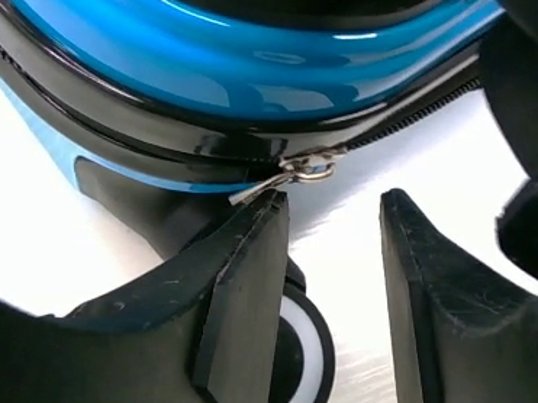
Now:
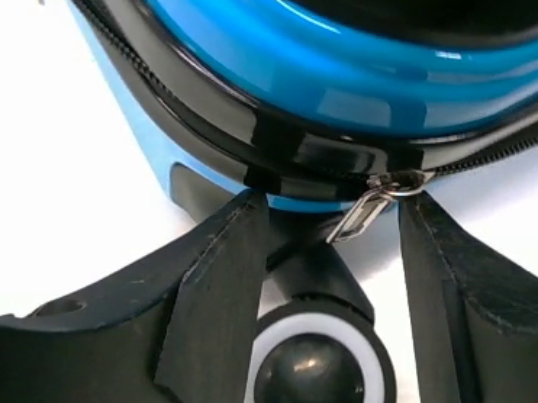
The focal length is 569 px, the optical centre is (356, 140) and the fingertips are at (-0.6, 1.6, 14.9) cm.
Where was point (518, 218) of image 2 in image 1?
[429, 167]
